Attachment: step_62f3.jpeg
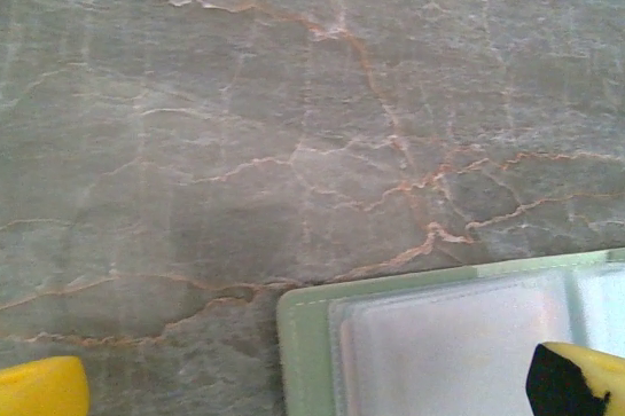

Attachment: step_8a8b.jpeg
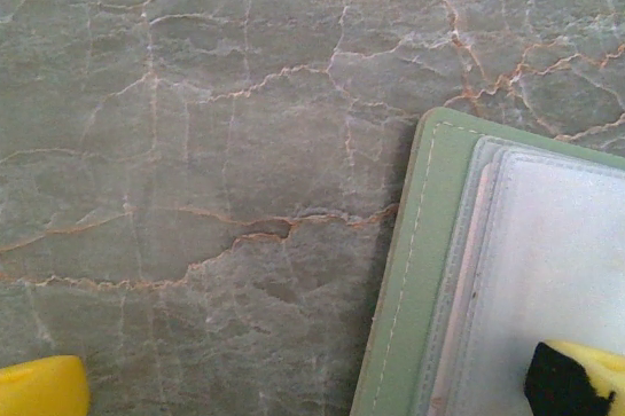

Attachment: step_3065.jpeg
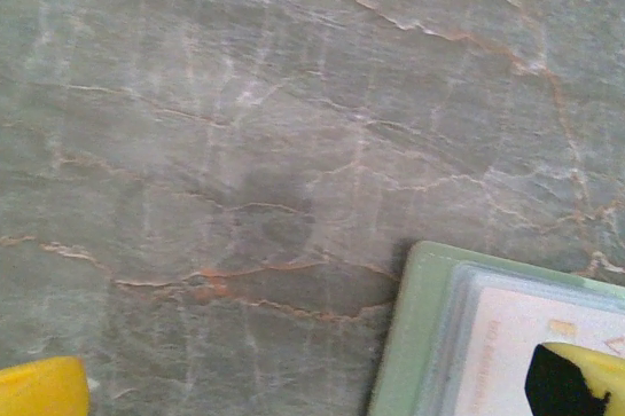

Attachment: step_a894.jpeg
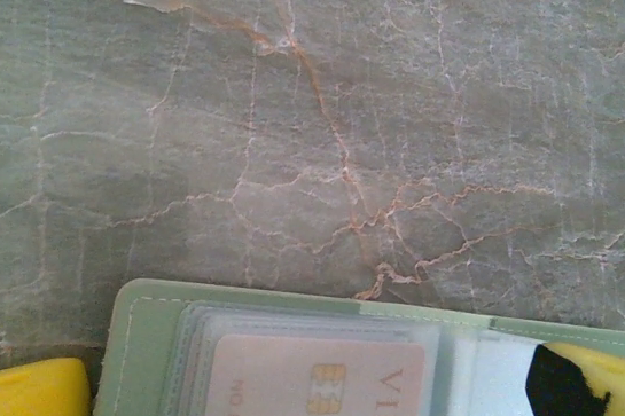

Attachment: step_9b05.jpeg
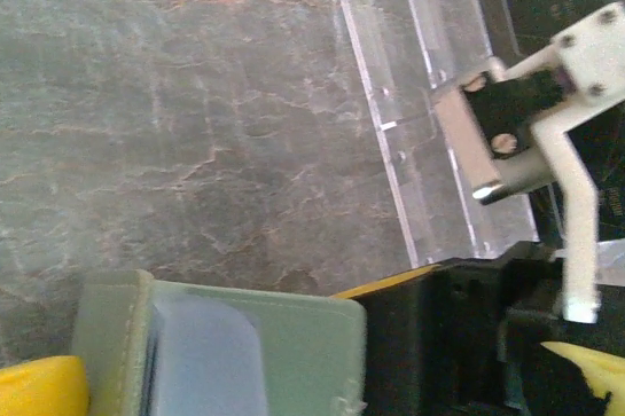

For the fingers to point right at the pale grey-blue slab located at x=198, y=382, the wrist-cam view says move down.
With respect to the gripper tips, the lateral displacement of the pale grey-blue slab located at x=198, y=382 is 27 mm left.
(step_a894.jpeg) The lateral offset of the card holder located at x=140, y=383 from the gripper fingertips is 37 mm left.
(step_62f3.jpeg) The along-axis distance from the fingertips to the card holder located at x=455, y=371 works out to 25 mm.
